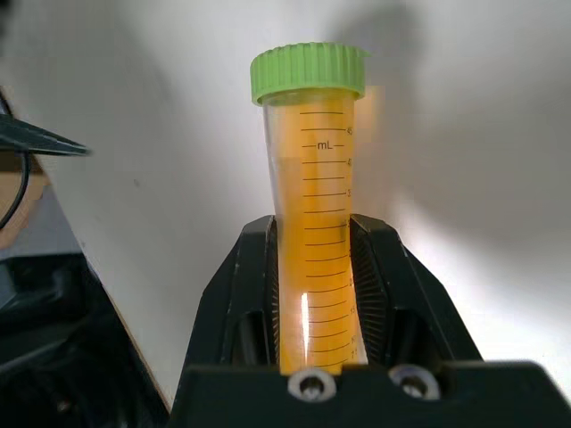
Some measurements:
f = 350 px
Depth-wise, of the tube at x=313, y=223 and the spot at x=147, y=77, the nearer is the tube at x=313, y=223.
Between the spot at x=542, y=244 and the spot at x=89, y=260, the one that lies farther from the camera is the spot at x=89, y=260.
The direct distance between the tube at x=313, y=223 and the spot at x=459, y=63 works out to 3 inches.
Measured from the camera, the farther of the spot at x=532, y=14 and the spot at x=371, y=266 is the spot at x=532, y=14.
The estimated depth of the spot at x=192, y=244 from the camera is 6 inches.
